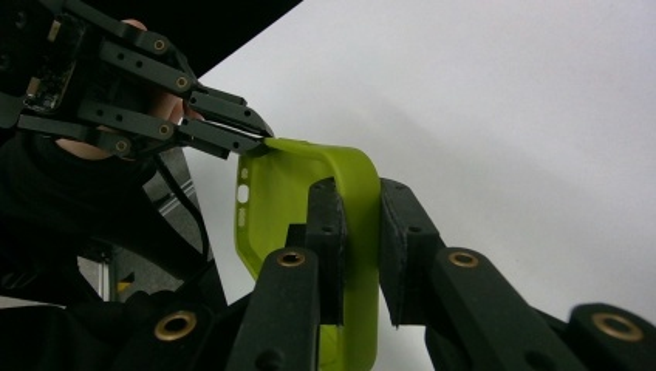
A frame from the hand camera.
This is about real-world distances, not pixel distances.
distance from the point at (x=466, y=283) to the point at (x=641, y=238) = 0.20m
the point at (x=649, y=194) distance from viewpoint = 0.20m
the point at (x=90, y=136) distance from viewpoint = 0.16m
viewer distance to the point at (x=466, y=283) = 0.06m
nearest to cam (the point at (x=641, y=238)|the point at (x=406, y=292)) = the point at (x=406, y=292)
